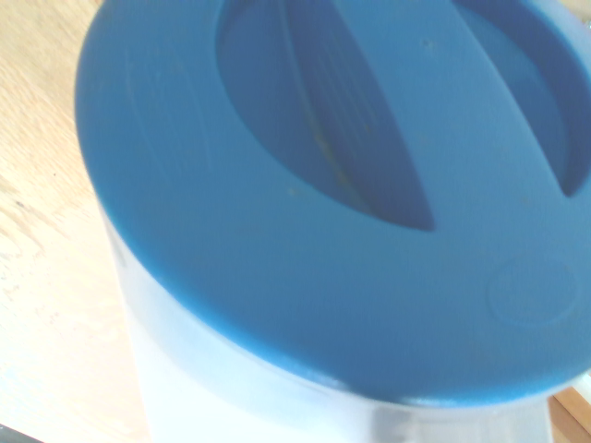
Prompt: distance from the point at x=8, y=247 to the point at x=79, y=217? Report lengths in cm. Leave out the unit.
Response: 4.7

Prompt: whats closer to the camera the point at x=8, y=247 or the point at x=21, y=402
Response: point at x=8, y=247

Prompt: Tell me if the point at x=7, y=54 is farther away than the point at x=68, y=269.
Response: No

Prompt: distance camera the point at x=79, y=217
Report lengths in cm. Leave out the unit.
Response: 35.1

